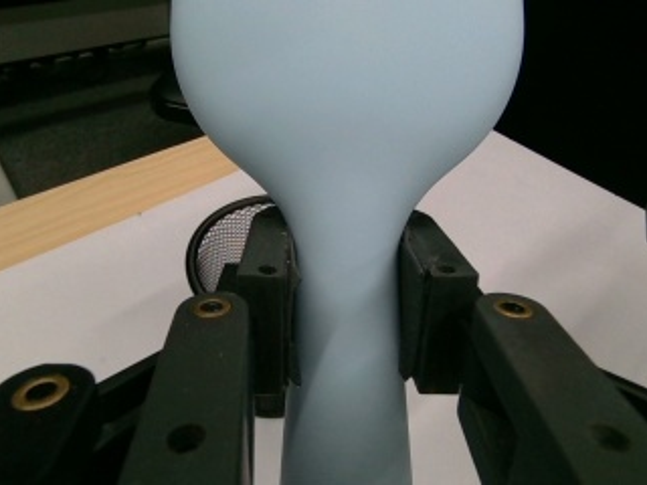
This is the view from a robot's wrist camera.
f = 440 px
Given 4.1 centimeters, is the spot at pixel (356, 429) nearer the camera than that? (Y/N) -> N
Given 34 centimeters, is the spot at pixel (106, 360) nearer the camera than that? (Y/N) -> Y
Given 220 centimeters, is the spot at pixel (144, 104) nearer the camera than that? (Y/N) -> Y
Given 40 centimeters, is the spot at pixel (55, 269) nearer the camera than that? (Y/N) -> Y
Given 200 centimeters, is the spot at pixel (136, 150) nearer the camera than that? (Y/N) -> Y
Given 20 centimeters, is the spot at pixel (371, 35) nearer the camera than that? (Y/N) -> Y
